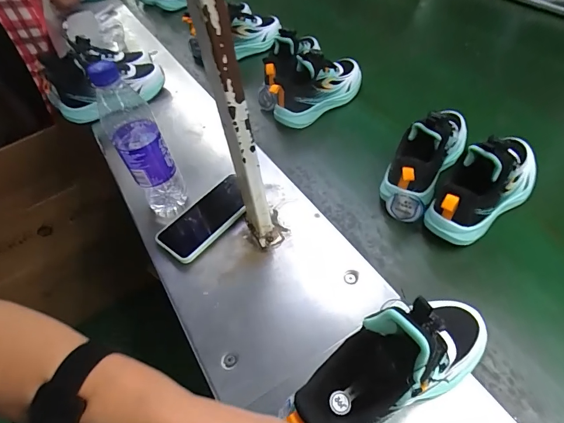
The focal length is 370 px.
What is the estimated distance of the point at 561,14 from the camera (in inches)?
33.44

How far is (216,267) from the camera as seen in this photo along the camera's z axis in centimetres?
49.7

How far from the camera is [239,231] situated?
533 millimetres

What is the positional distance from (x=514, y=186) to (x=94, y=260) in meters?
1.012

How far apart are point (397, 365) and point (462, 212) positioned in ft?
0.748

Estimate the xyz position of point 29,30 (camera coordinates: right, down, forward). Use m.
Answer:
(-0.673, -0.483, 0.982)

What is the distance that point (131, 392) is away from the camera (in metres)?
0.234

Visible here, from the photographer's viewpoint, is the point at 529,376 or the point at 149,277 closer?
the point at 529,376

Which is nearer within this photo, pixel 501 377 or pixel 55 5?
pixel 501 377

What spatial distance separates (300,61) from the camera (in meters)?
0.656

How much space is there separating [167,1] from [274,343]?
3.448 ft

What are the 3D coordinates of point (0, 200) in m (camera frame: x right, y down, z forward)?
(-0.788, -0.030, 1.030)

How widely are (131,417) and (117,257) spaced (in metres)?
0.892

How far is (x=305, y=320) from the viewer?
0.439 m

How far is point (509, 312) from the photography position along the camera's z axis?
0.445 meters

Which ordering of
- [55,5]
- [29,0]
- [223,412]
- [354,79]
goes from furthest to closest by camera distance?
[55,5]
[29,0]
[354,79]
[223,412]

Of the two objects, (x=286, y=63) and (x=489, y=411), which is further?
(x=286, y=63)

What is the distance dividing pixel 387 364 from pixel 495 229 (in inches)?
11.29

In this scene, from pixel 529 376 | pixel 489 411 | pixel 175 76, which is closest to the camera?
pixel 489 411

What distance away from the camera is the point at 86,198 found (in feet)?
3.113

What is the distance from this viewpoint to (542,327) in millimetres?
433

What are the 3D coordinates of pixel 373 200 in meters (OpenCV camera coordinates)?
(0.139, -0.017, 0.560)

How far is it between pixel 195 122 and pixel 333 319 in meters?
0.470
